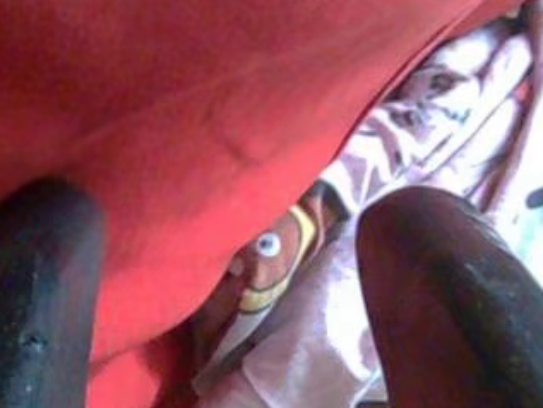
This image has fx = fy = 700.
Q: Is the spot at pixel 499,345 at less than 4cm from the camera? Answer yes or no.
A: no
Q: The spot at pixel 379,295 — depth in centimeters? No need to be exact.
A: approx. 10cm
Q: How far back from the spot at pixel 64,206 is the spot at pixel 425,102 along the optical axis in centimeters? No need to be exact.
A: approx. 35cm
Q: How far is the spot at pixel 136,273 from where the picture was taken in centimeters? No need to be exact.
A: approx. 14cm
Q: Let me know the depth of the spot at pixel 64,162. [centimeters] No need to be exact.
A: approx. 9cm
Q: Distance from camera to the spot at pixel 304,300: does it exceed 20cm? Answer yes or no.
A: yes
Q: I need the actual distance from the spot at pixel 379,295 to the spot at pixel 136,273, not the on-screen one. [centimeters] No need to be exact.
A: approx. 5cm
